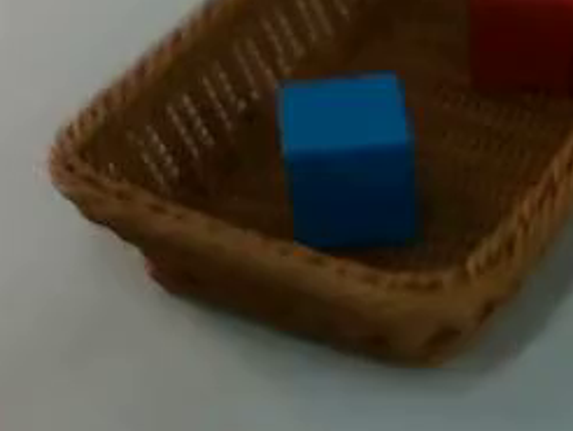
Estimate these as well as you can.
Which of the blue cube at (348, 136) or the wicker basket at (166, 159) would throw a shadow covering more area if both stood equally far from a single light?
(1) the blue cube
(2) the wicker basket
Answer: (2)
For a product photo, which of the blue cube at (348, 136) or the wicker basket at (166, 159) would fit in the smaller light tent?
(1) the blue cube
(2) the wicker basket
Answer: (1)
